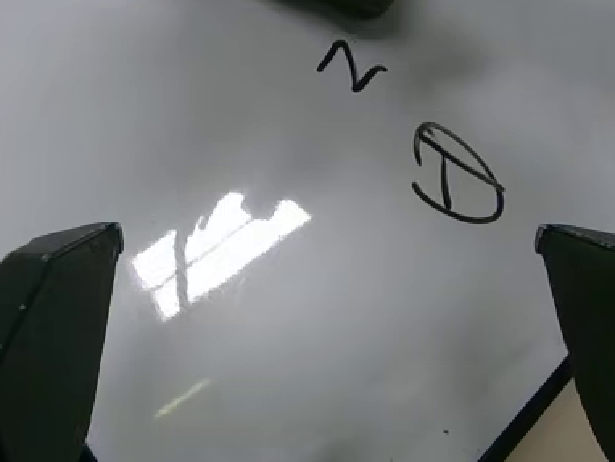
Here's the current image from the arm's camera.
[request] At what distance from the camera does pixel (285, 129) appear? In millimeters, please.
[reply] 180
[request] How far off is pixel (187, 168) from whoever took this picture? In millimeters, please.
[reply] 165
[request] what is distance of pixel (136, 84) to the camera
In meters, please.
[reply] 0.169
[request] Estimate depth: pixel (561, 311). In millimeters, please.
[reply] 104
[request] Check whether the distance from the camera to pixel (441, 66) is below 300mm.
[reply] Yep.
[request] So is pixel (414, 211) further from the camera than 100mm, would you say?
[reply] Yep.
